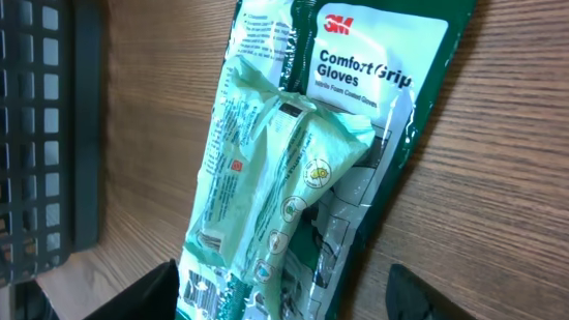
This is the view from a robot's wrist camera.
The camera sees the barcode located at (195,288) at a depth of 25.1 centimetres.
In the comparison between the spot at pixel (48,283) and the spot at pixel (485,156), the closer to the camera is the spot at pixel (485,156).
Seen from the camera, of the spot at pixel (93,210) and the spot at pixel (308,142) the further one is the spot at pixel (93,210).
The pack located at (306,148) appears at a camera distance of 14.6 centimetres.
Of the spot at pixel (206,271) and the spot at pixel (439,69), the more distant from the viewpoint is the spot at pixel (206,271).
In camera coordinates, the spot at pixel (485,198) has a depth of 13.4 centimetres.
